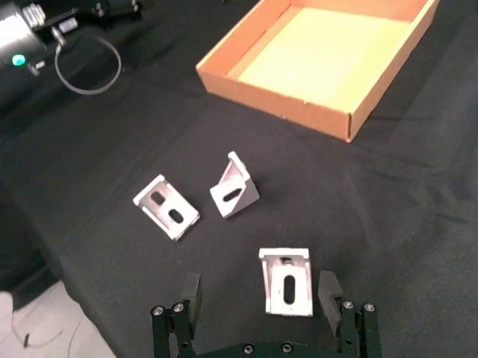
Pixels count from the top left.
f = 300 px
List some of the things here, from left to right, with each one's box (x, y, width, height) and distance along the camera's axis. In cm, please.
- silver metal bracket: [133, 175, 67, 66], 29.6 cm
- orange cardboard box: [196, 0, 243, 142], 35.8 cm
- silver metal bracket: [210, 151, 50, 68], 29.4 cm
- silver metal bracket: [259, 248, 54, 68], 23.3 cm

